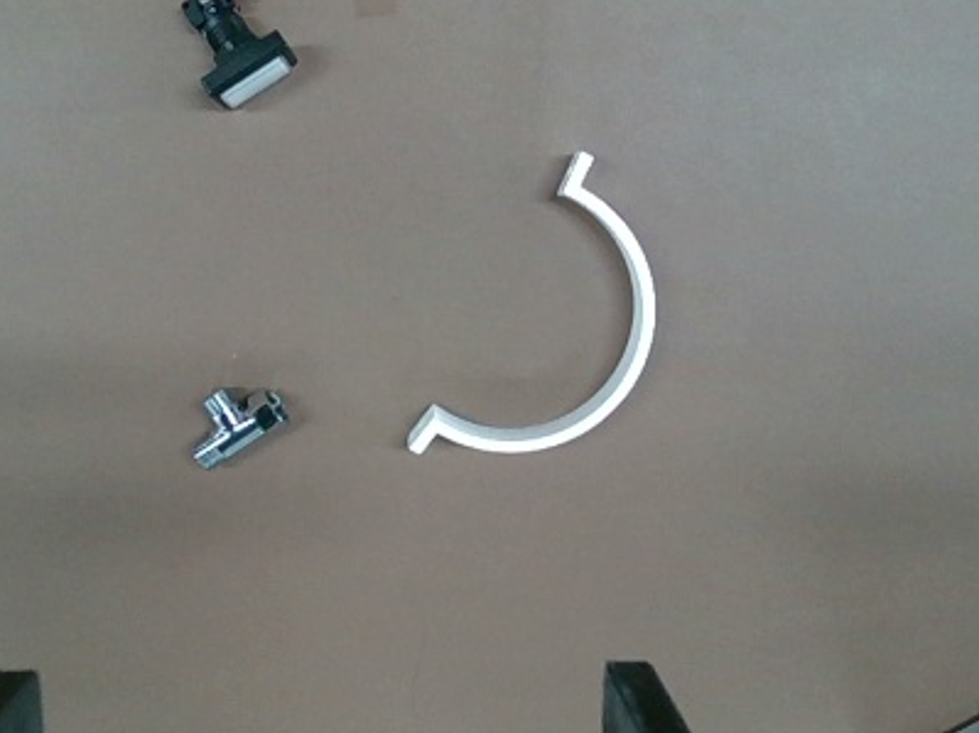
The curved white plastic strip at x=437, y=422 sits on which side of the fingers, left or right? The curved white plastic strip at x=437, y=422? right.
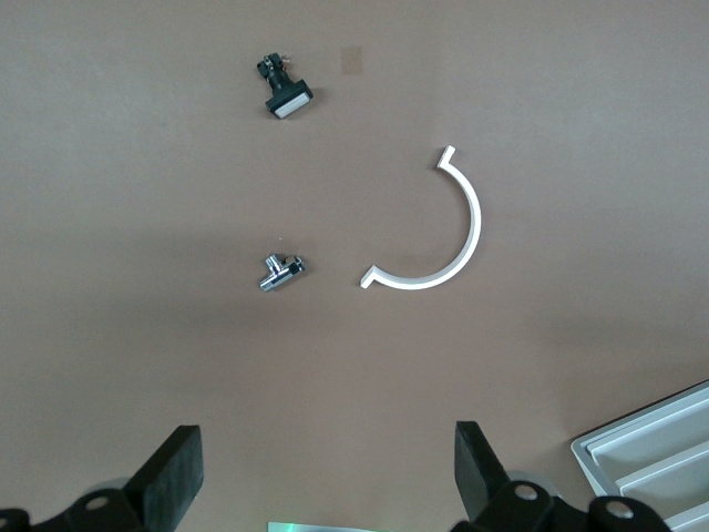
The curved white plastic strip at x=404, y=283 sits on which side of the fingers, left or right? The curved white plastic strip at x=404, y=283? right.
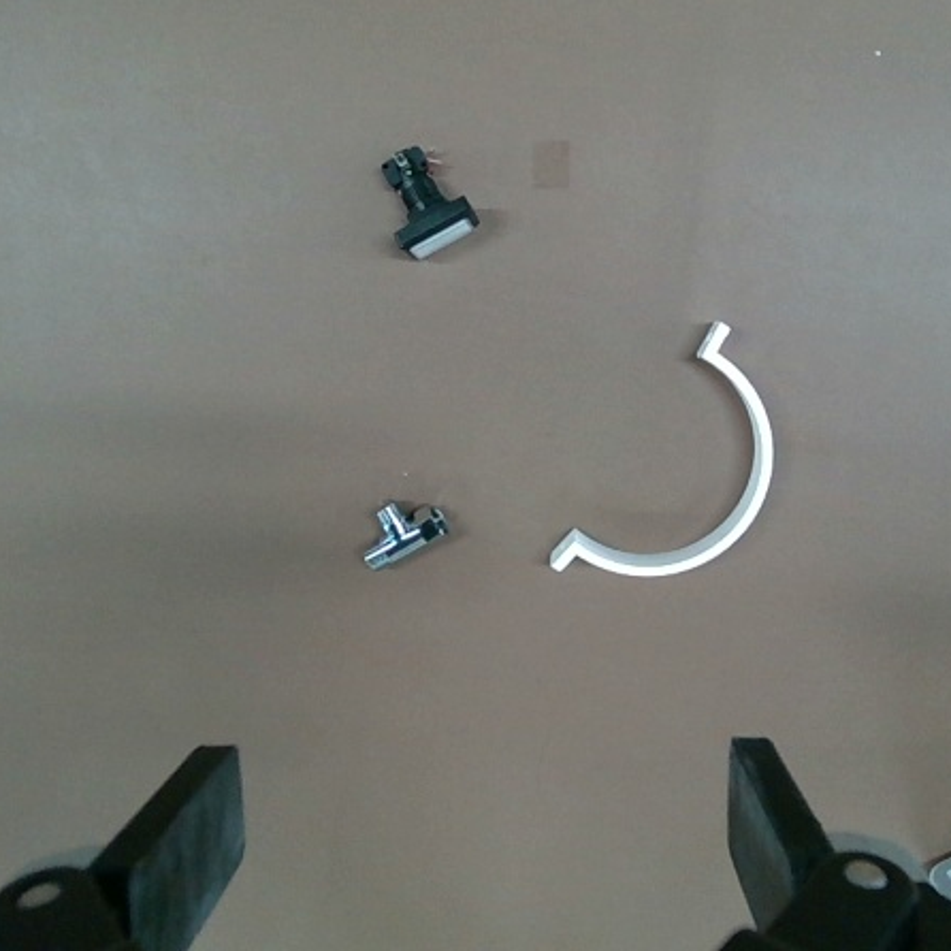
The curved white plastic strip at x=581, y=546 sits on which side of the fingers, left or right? The curved white plastic strip at x=581, y=546? right.
